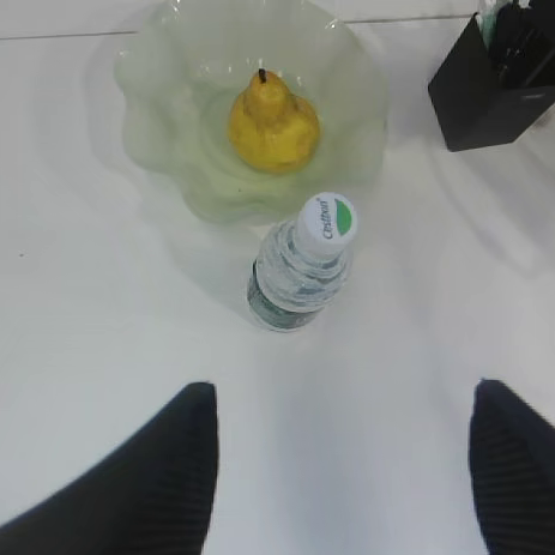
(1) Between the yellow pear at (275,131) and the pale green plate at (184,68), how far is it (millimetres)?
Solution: 110 millimetres
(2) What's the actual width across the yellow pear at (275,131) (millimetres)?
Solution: 73 millimetres
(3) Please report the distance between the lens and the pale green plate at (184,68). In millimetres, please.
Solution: 499 millimetres
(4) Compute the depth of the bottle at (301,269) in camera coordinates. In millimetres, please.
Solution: 346 millimetres
